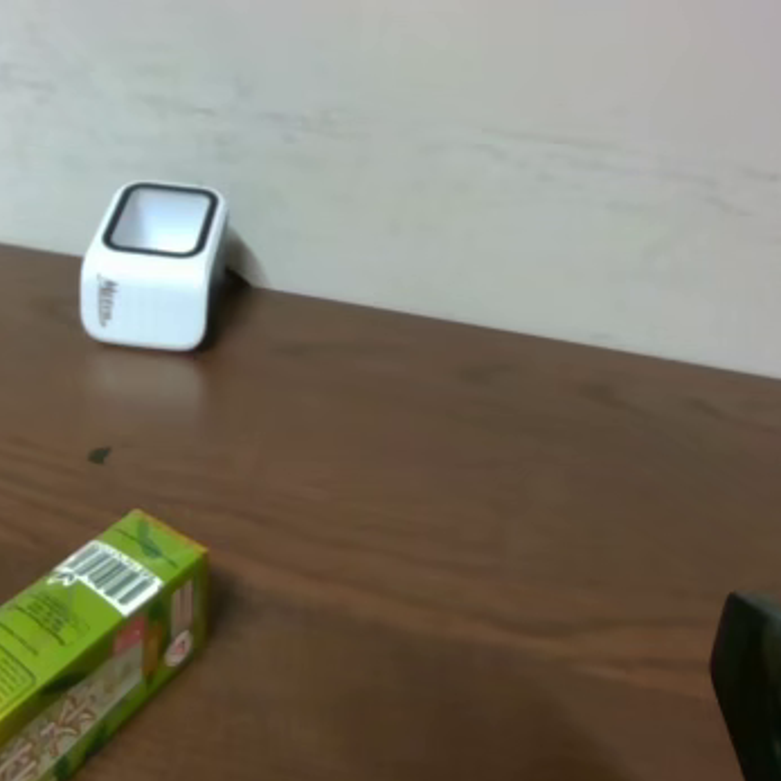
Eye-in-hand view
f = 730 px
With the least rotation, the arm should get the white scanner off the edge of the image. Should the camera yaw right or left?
Right.
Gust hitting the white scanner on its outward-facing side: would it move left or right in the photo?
Right.
